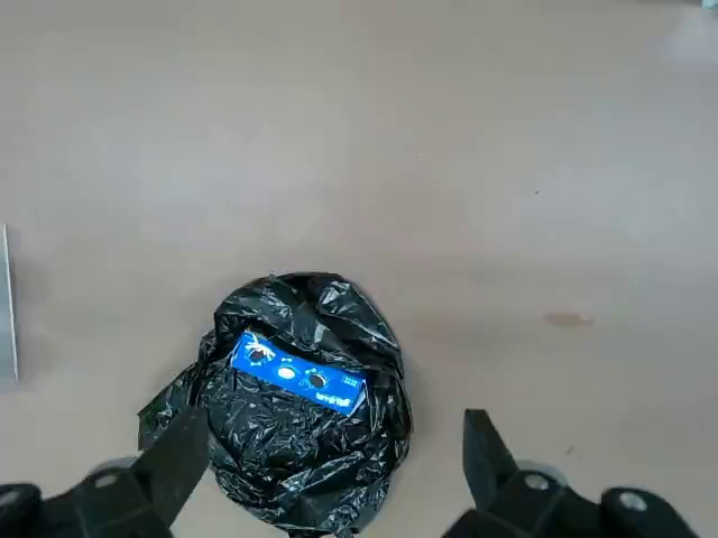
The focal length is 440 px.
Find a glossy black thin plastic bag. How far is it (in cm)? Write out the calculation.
Pixel: (310, 467)
Endpoints: (235, 501), (359, 289)
Size in pixels = √((359 − 235)² + (501 − 289)²) = 246 px
Real size ≈ 36.1 cm
Distance = focal length × real size / size in pixels = 440 × 36.1 / 246 = 64.6 cm
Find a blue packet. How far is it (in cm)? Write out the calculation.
Pixel: (334, 389)
Endpoints: (236, 345), (364, 399)
Size in pixels = √((364 − 236)² + (399 − 345)²) = 139 px
Real size ≈ 18.5 cm
Distance = focal length × real size / size in pixels = 440 × 18.5 / 139 = 58.6 cm
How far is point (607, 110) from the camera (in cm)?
60.2
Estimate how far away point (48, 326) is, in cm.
62.9
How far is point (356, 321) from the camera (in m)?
0.595
